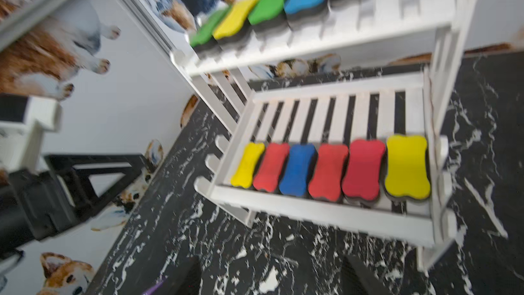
How far must the end effector move forward until its tips are level with the green eraser at pixel (202, 36)? Report lengths in metres. Reply in plain English.
Along where the gripper points, the separation between its tips and the green eraser at pixel (202, 36) is 0.215 metres.
Straight-line distance, gripper fingertips to the top tier? Report lengths in metres. Reply in plain English.
The straight-line distance between the gripper tips and the top tier is 0.196 metres.
Distance from the jaw tips to the yellow eraser at pixel (253, 150) along the approach axis? Report lengths in metres. Reply in plain English.
Moving straight along its axis, the tool tip reaches the level of the yellow eraser at pixel (253, 150) after 0.225 metres.
Please report the distance between the fingertips and the blue eraser at pixel (294, 183). Report lengths in metres. Reply in plain English.
Distance from the claw tips to the blue eraser at pixel (294, 183) is estimated at 0.173 metres.
how far to strafe and how far to raise or lower to aim at the green eraser at pixel (202, 36)
Report lengths in metres. Reply in plain English.
For the TCP to aim directly at the green eraser at pixel (202, 36), the required in-plane correction is 0.083 metres to the left and 0.080 metres up.
Is the gripper pointing at the yellow eraser at pixel (253, 150) tightly enough, meaning within 0.03 metres?
no
